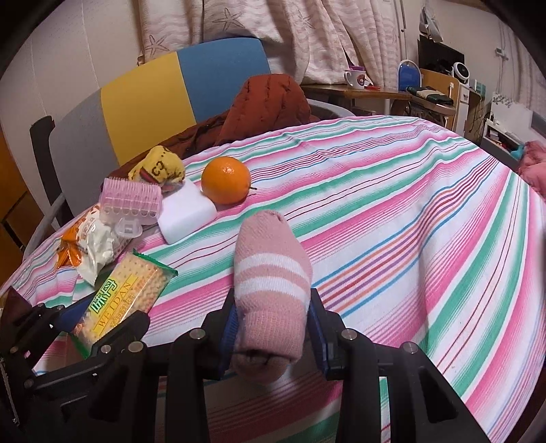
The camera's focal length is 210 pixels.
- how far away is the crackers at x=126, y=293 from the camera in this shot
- 12.5 centimeters
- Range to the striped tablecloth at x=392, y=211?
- 17.7 centimeters
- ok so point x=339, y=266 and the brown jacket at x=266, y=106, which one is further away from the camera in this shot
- the brown jacket at x=266, y=106
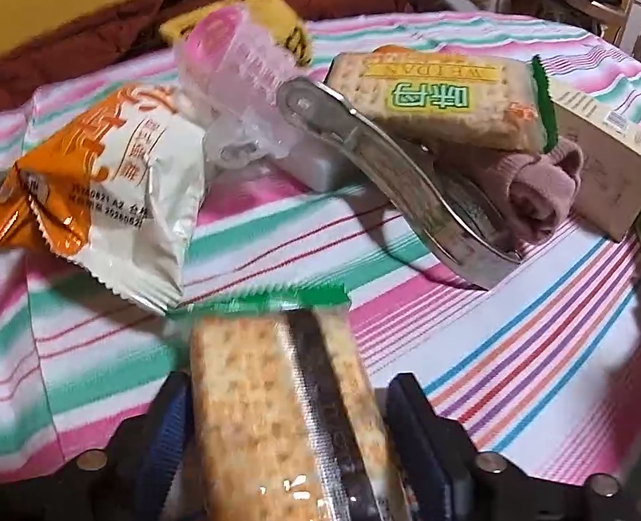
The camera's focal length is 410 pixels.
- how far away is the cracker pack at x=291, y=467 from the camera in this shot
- 8.4 centimeters
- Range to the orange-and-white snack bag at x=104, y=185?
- 11.7 centimeters
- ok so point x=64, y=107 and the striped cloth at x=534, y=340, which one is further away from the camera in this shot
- point x=64, y=107
